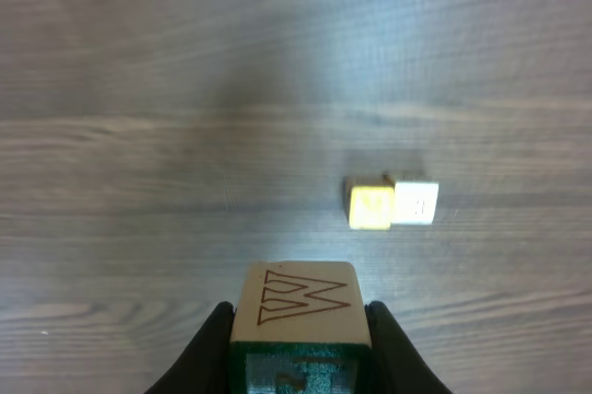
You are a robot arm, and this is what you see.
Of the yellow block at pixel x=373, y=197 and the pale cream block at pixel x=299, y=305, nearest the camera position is the pale cream block.
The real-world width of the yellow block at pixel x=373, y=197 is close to 3.0 cm.
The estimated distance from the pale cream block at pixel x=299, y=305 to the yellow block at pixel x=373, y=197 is 17.1 cm.
